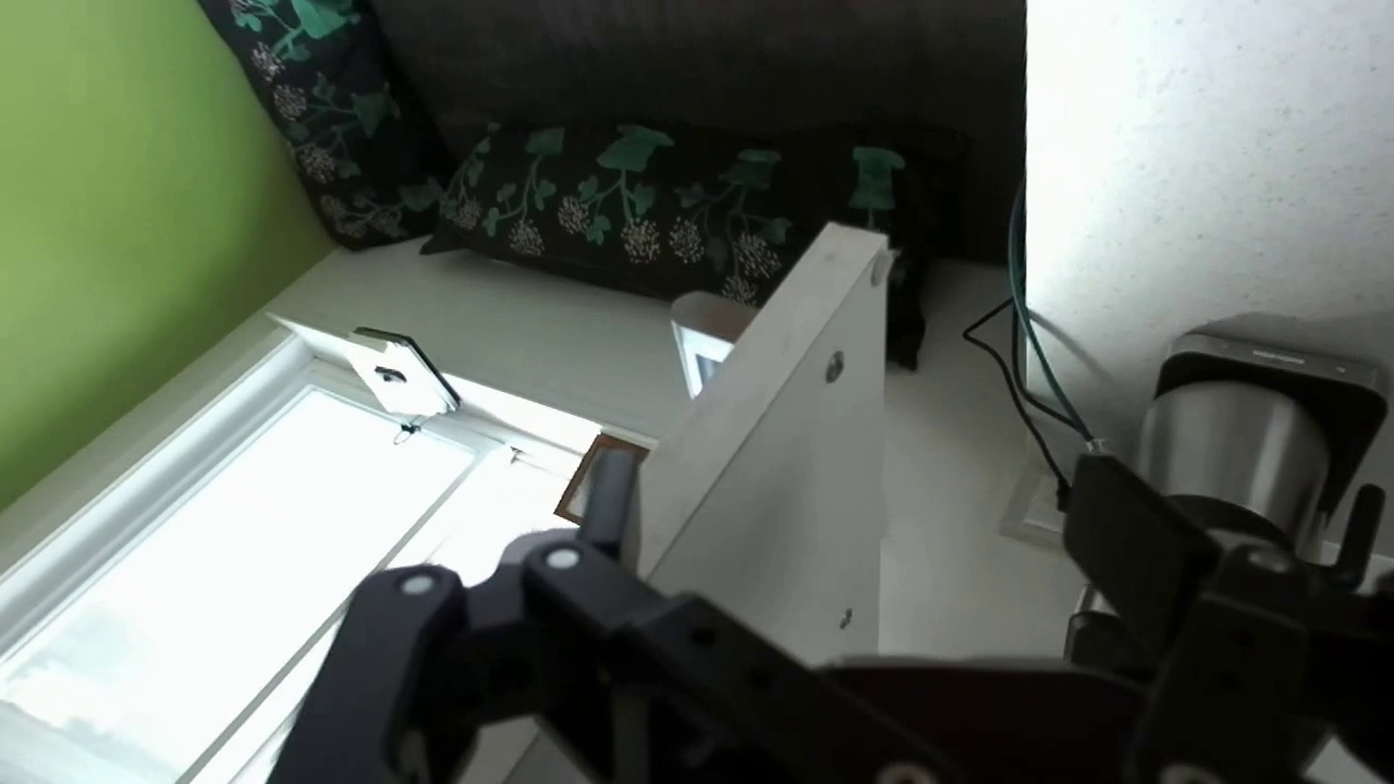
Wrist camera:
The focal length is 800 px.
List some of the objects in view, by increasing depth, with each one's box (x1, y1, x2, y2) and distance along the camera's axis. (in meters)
1. white wooden board: [508, 226, 890, 784], 0.237 m
2. white power outlet: [1000, 460, 1064, 550], 0.971 m
3. white window: [0, 357, 579, 784], 1.291 m
4. dark gray sofa: [371, 0, 1025, 260], 1.300 m
5. black floral pillow: [423, 123, 965, 368], 1.355 m
6. black floral pillow: [200, 0, 454, 248], 1.747 m

